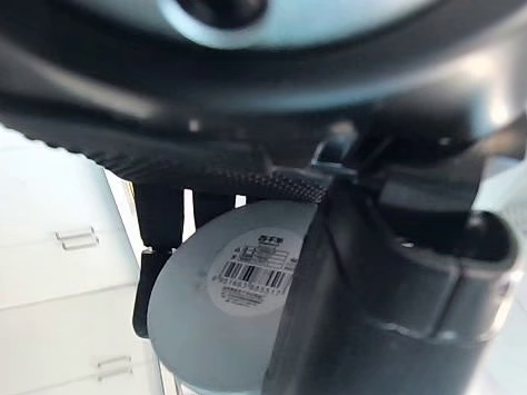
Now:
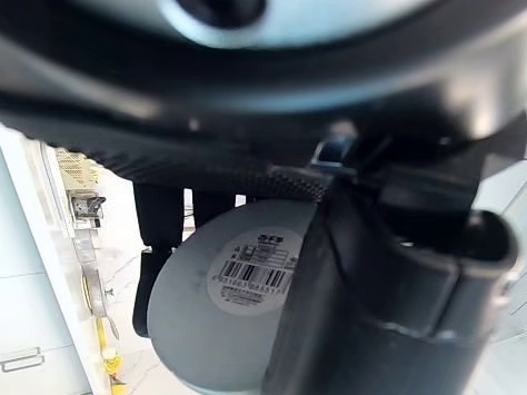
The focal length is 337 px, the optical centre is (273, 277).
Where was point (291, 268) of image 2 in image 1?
moved
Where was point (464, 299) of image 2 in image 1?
on the gripper
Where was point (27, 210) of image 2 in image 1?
hidden
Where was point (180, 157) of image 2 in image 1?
on the gripper
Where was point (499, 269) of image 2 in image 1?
on the gripper
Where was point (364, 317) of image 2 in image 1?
on the gripper
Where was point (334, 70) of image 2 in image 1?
on the gripper
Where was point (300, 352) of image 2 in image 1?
on the gripper
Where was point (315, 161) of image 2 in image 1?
on the gripper
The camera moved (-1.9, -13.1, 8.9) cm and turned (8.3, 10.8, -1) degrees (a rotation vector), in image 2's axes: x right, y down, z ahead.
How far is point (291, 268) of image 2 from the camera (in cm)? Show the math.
In image 1: it moved, so can't triangulate
Depth by eye ≈ 9.6 cm
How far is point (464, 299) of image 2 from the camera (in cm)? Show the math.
In image 1: it moves with the camera, so can't triangulate
Depth by eye ≈ 4.6 cm
